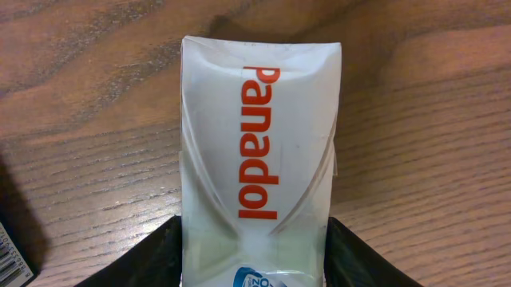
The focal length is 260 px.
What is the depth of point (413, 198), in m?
0.11
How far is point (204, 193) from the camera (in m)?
0.08
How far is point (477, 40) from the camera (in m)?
0.10
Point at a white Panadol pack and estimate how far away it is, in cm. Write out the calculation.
Position in the image: (259, 88)
Edges: (180, 161), (333, 165)
Apparent size = √((333 - 180)² + (165 - 161)²) = 153 px
Real size ≈ 4.6 cm
Distance = focal length × real size / apparent size = 260 × 4.6 / 153 = 7.8 cm
